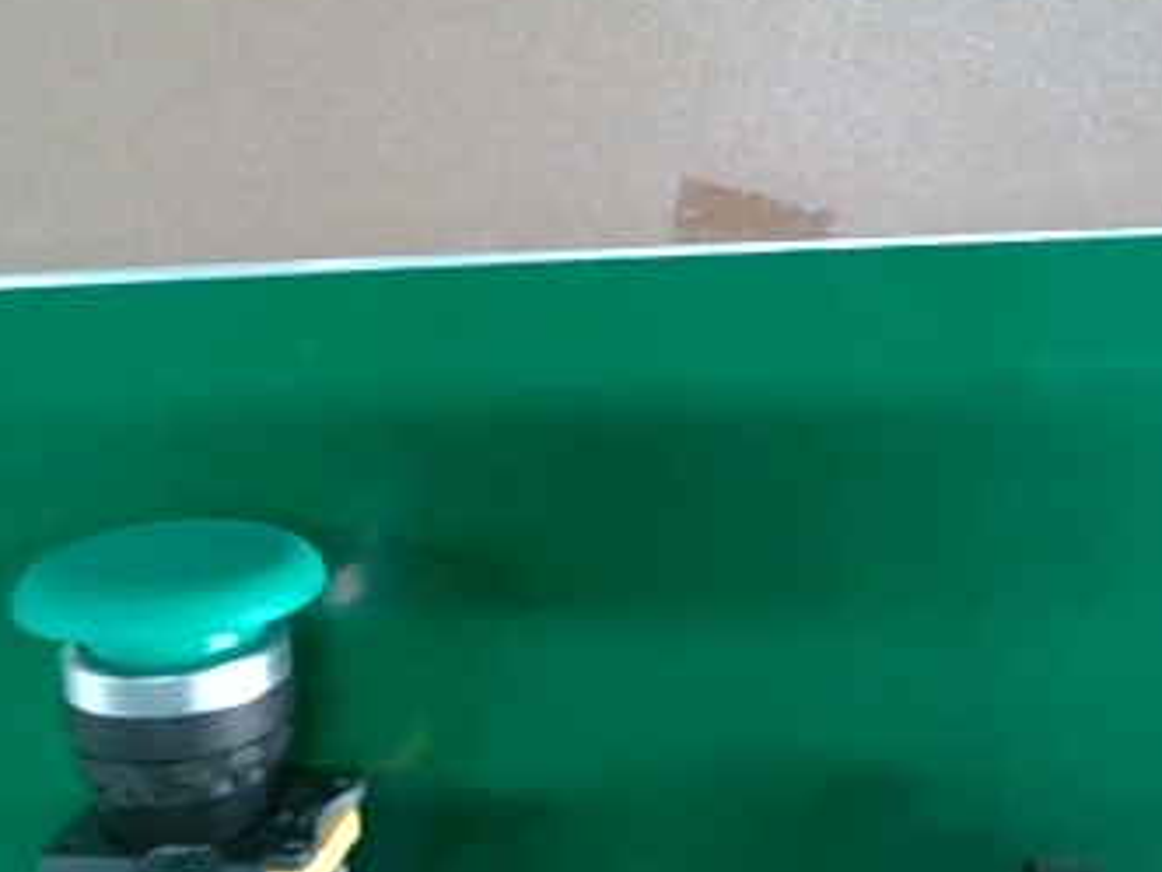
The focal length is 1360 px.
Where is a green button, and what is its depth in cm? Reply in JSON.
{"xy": [159, 597], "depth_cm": 17.1}
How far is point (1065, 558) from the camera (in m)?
0.184
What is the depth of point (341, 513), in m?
0.189
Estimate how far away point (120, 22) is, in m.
0.257
